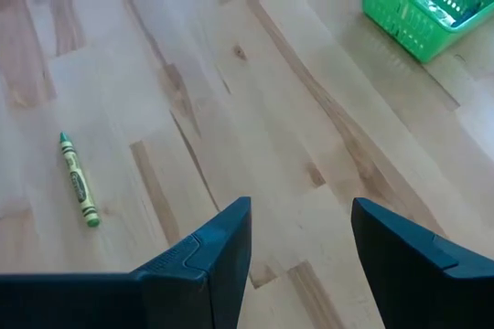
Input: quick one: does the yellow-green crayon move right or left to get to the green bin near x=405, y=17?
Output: right
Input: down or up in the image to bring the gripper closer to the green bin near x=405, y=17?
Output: up
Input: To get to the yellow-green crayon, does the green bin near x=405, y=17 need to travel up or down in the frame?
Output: down
